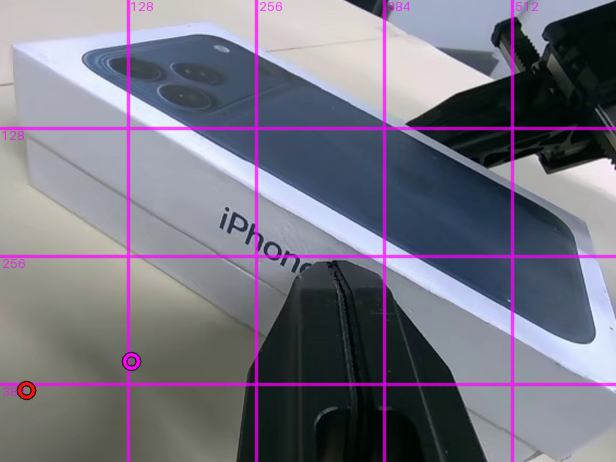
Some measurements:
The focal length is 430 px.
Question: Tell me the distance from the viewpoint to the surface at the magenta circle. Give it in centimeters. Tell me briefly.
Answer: The depth is 11.4 cm.

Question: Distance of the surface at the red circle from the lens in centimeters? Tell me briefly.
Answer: It's roughly 10.0 cm from the lens.

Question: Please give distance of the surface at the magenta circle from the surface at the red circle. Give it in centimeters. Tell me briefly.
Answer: About 2.5 cm.

